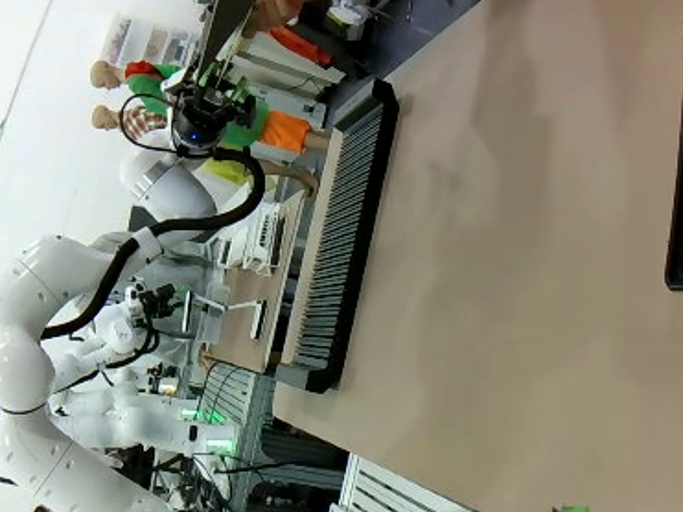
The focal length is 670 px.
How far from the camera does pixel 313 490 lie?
233.1 cm

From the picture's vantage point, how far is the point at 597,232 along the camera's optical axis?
503 millimetres

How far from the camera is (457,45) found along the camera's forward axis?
2.814ft

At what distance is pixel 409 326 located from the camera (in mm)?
773

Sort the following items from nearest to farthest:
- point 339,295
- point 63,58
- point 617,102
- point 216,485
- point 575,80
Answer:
point 617,102 < point 575,80 < point 339,295 < point 216,485 < point 63,58

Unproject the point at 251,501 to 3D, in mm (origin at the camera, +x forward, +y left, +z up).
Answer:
(2182, 317, -850)

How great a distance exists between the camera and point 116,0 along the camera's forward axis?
5.113 meters

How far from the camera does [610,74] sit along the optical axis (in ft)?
1.754

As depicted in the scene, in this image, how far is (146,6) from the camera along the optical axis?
5.201 metres

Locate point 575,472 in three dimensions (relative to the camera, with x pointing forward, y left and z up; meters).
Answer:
(0.449, -0.173, -0.156)

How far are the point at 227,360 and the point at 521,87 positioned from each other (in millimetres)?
2054

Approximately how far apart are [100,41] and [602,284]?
5.400 m

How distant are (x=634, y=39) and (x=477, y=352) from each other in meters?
0.326

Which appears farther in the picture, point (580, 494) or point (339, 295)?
point (339, 295)

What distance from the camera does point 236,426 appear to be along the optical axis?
2160 millimetres

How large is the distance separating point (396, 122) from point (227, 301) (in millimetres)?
1909

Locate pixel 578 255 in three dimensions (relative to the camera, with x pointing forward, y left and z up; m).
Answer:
(0.518, -0.193, 0.004)

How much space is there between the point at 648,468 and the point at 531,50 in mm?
460

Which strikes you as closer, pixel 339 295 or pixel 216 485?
pixel 339 295

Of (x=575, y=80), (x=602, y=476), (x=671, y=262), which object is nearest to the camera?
(x=671, y=262)

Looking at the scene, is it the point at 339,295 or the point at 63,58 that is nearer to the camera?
the point at 339,295

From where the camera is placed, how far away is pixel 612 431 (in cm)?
42.6

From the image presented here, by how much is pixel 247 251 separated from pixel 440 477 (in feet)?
6.647
